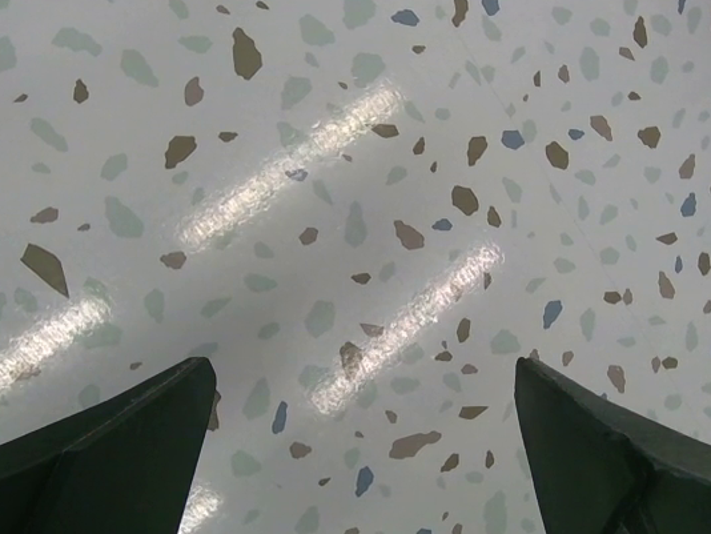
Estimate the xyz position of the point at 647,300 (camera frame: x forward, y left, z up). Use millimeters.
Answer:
(330, -194, -22)

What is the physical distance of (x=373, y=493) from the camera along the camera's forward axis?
0.902ft

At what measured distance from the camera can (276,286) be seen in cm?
26.5

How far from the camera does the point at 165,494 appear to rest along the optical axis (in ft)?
0.384

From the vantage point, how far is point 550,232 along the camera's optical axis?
0.310 metres

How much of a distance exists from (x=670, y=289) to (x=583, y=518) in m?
0.298

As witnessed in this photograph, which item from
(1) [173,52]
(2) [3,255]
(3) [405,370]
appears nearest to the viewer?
(2) [3,255]

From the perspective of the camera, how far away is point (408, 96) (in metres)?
0.287

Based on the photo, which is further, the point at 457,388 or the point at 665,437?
the point at 457,388

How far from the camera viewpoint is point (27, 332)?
0.235 metres

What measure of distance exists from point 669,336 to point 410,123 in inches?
8.89

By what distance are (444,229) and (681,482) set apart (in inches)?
9.18

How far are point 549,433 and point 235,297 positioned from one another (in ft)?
0.589

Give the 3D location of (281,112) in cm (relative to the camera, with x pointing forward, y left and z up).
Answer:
(26.8, 3.7, 7.8)

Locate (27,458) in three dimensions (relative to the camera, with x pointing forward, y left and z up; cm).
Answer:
(8.1, 5.0, -2.9)

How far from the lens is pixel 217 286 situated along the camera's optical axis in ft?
0.843

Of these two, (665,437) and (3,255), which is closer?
(665,437)

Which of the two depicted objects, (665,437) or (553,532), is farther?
(553,532)

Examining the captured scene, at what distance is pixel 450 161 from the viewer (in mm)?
293

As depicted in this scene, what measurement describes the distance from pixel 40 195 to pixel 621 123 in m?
0.330

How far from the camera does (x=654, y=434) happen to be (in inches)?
3.36

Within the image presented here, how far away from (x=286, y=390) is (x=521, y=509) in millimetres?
161

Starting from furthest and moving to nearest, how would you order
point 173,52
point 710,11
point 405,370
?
point 710,11 > point 405,370 > point 173,52
